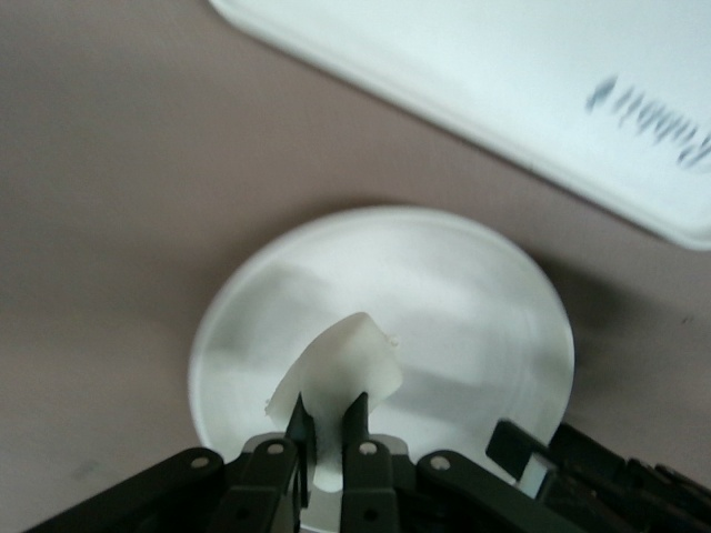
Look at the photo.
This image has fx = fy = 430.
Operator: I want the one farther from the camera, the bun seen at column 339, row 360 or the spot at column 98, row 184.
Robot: The spot at column 98, row 184 is more distant.
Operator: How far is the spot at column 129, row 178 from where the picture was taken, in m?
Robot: Close to 0.197 m.
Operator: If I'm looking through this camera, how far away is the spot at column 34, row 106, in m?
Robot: Close to 0.183 m.
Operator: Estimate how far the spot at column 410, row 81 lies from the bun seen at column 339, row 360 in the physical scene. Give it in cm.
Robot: That's roughly 12.4 cm.
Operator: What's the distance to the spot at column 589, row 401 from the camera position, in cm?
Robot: It's about 26.5 cm away.
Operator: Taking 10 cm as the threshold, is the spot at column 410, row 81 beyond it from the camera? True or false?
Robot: True
